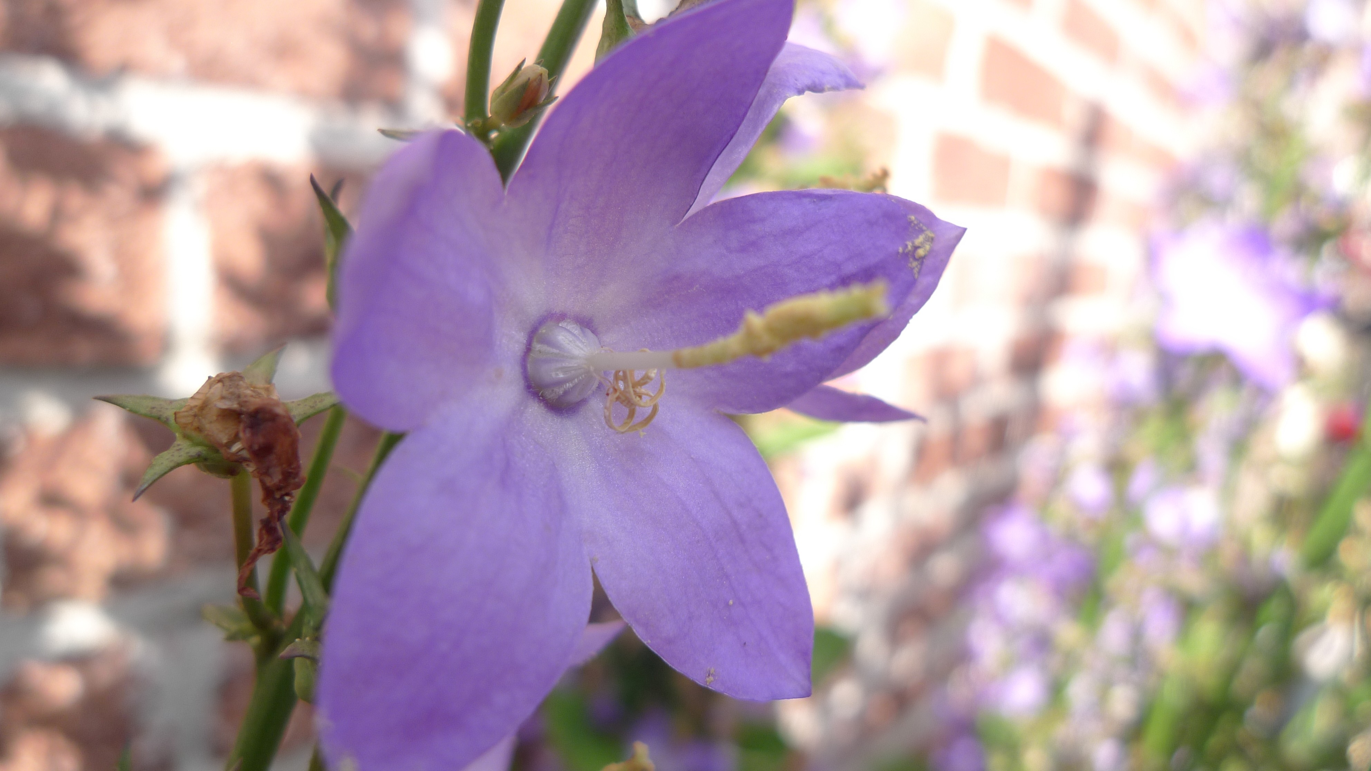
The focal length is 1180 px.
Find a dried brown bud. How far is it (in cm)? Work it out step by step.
Position in the image: (250, 446)
Edge pixels: (225, 372), (280, 545)
Apparent size = √((280 - 225)² + (545 - 372)²) = 182 px
Real size ≈ 1.1 cm
Depth = focal length · real size / apparent size = 1180 · 1.1 / 182 = 7.1 cm
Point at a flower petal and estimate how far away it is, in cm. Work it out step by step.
Position in the image: (453, 593)
Edge pixels: (395, 766), (518, 395)
Apparent size = √((518 - 395)² + (766 - 395)²) = 391 px
Real size ≈ 2.0 cm
Depth = focal length · real size / apparent size = 1180 · 2.0 / 391 = 6.0 cm
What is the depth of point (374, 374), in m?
0.059
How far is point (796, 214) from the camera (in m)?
0.075
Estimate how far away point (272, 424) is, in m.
0.071
